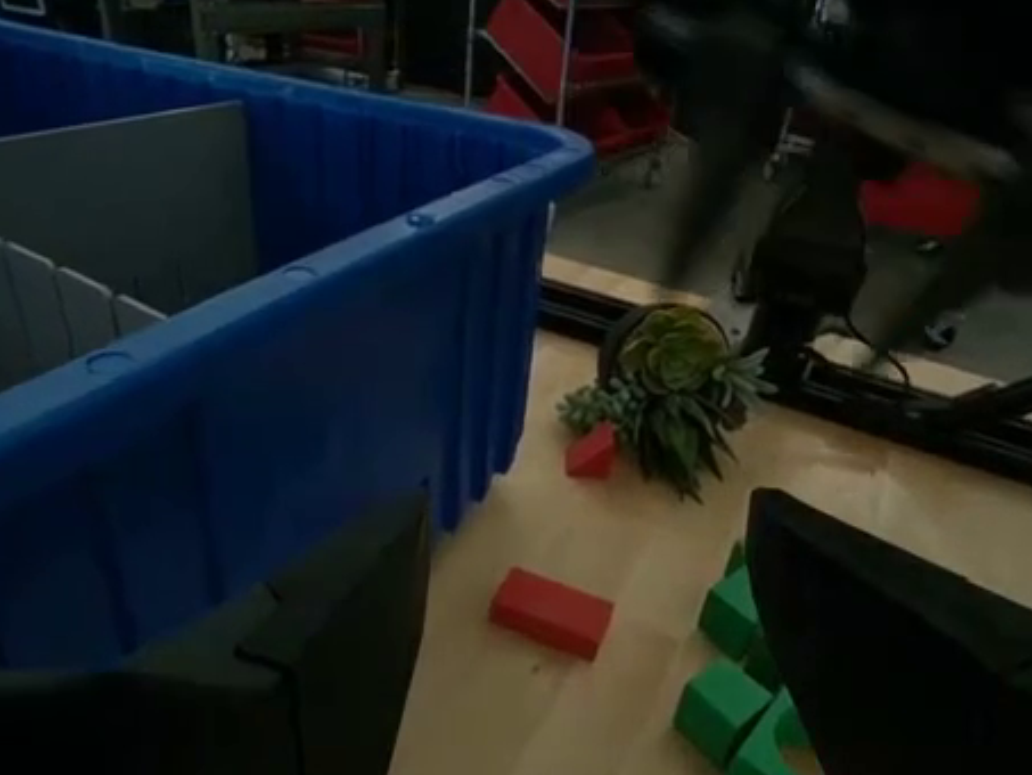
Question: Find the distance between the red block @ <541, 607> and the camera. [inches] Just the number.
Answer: 15

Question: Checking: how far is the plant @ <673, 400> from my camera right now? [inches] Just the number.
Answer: 20

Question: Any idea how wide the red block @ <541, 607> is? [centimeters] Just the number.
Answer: 3

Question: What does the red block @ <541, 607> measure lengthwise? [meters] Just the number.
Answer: 0.06

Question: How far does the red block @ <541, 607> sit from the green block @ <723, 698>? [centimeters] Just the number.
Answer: 10

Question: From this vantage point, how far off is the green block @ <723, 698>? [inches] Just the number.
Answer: 13

